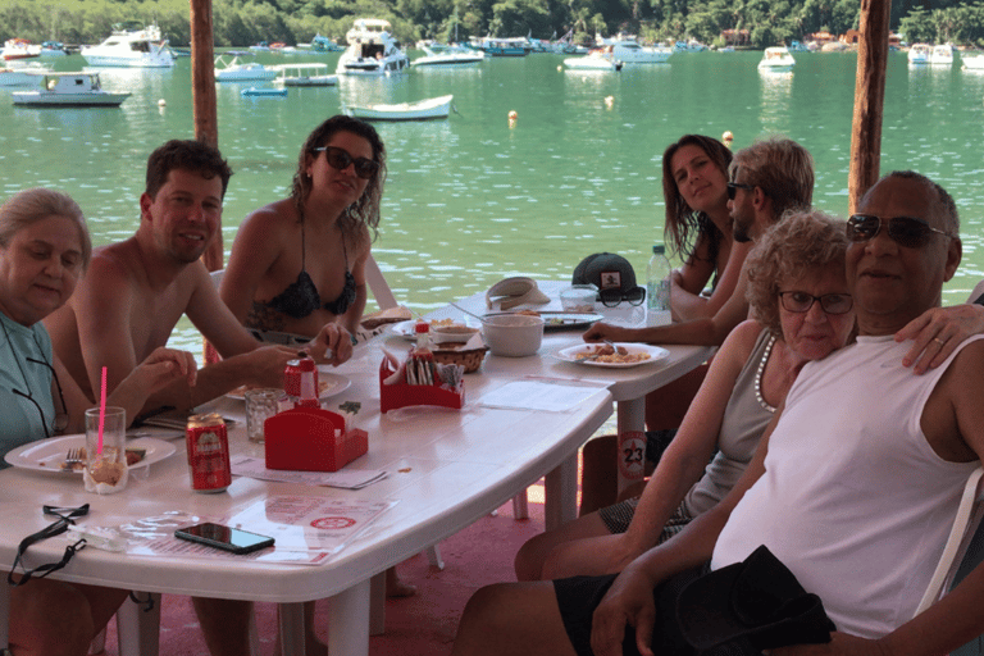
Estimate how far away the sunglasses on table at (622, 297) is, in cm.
326.4
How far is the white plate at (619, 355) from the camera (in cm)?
248.4
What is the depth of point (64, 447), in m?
1.717
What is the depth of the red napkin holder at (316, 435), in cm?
166.3
